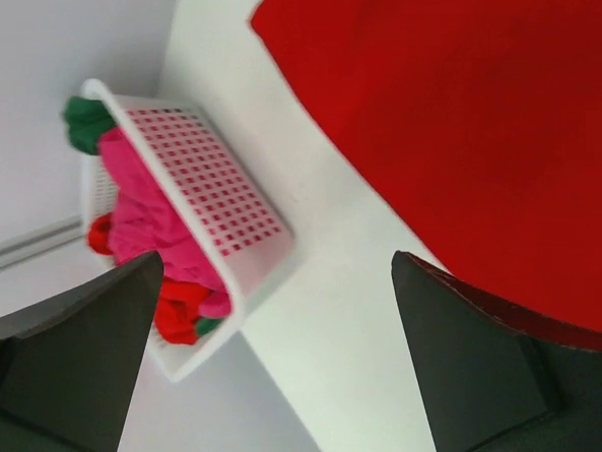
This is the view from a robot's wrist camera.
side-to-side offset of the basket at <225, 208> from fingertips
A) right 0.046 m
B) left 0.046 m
B) left 0.046 m
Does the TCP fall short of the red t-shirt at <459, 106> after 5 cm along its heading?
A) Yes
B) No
A) Yes
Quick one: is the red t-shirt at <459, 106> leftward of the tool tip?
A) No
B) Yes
A) No
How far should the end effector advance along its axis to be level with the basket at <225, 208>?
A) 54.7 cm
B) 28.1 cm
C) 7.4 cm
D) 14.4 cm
D) 14.4 cm
